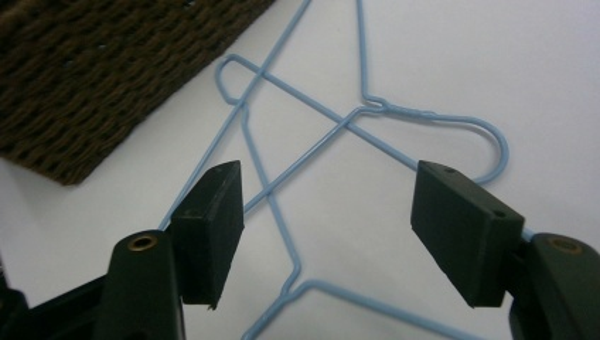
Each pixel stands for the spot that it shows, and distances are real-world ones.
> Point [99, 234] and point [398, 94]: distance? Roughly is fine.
26 cm
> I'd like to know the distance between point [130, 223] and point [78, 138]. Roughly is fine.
9 cm
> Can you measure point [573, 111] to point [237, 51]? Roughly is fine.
27 cm
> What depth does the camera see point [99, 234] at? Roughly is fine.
25 cm
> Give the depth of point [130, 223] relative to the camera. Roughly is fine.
25 cm
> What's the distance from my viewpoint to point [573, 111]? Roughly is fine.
19 cm
